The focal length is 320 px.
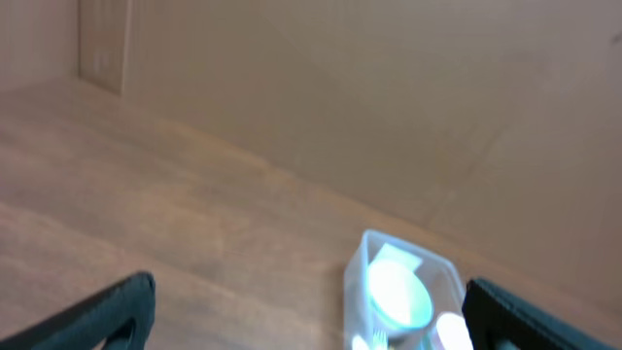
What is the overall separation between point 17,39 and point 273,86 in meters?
0.475

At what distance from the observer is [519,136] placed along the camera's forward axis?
2.225ft

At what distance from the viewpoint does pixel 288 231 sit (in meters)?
0.614

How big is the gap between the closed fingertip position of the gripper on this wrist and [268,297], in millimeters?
423

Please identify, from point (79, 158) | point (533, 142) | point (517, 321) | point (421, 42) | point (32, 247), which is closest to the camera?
point (517, 321)

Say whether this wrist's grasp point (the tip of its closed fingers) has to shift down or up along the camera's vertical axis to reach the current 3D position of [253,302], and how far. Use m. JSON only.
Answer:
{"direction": "down", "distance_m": 0.154}

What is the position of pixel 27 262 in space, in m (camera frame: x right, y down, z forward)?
(-0.350, 0.106, 0.385)

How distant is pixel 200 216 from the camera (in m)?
0.553

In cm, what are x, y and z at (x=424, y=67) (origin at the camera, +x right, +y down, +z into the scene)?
(22.4, -21.6, 62.8)

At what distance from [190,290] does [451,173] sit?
60.8 cm

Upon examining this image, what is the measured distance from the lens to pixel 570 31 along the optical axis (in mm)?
564

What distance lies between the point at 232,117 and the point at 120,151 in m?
0.244

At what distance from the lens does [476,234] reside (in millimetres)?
826

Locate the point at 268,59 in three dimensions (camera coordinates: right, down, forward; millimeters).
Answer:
(-90, -241, 655)

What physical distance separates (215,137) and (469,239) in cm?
71.0

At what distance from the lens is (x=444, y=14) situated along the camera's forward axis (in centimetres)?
57.4

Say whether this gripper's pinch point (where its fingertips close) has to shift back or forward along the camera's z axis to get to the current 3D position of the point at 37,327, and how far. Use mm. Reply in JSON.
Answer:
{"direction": "back", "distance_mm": 33}

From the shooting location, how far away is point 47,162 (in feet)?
1.673

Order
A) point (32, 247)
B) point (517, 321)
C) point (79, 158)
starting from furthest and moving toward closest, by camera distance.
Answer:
1. point (79, 158)
2. point (32, 247)
3. point (517, 321)

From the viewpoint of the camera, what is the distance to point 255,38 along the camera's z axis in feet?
2.087

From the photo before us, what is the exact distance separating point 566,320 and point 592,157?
0.400 metres

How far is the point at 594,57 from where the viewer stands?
0.583m

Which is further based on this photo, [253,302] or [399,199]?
[399,199]

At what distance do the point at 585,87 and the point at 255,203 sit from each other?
27.16 inches

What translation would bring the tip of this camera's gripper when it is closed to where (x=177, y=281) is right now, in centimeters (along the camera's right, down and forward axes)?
(-19.0, 11.6, 34.9)

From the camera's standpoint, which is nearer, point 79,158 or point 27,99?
point 79,158
